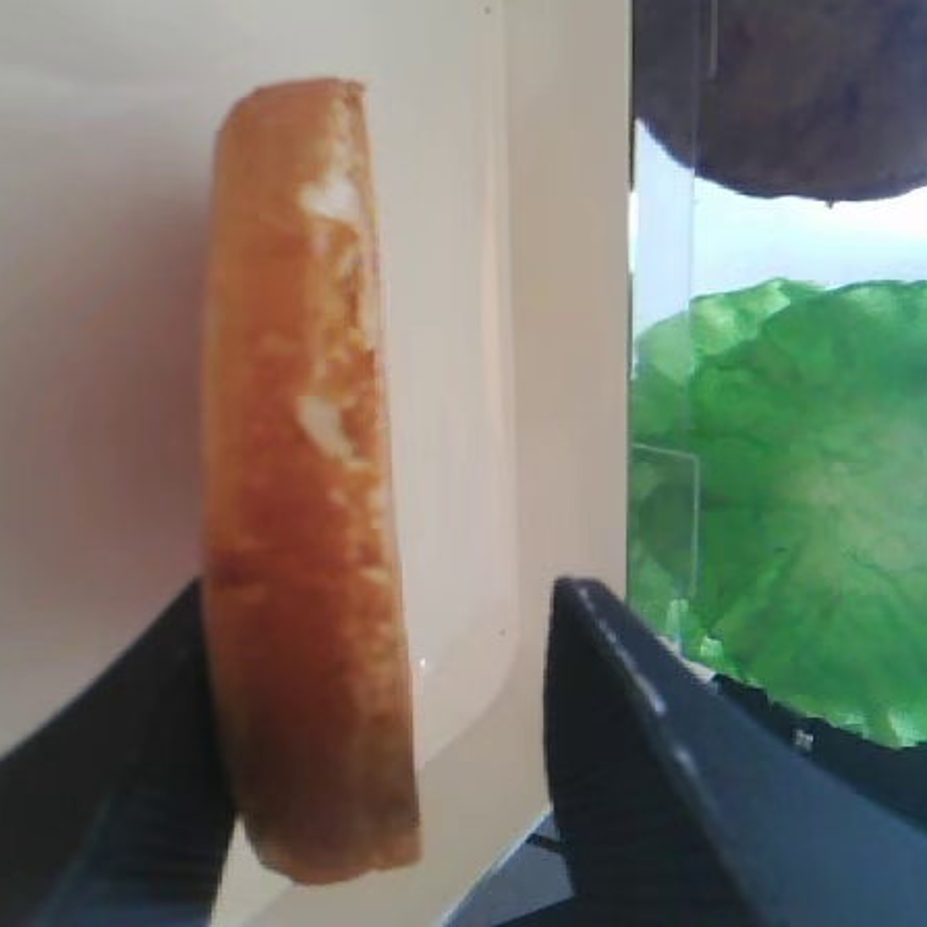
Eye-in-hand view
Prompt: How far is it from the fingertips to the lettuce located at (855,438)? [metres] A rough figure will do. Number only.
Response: 0.16

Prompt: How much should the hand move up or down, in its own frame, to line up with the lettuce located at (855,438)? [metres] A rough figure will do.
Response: 0.03 down

